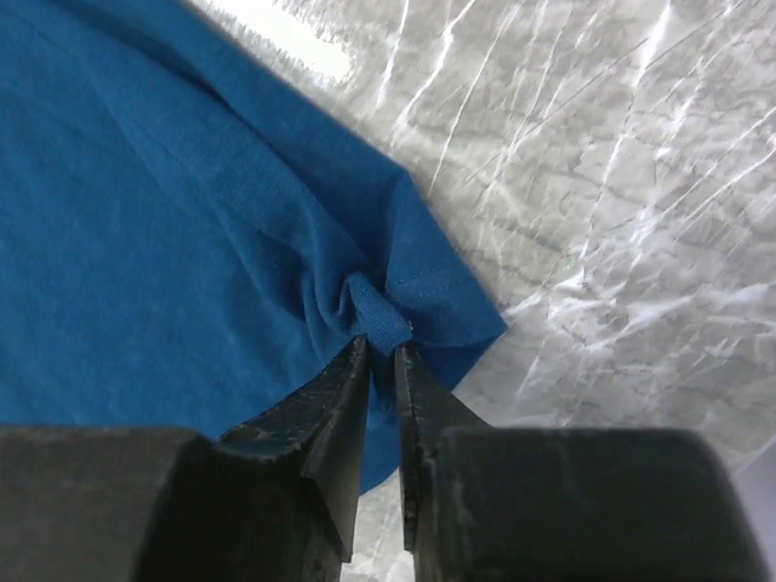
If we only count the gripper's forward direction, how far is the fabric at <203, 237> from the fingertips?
4 centimeters in the pointing direction.
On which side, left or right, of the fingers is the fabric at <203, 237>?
Easy: left.
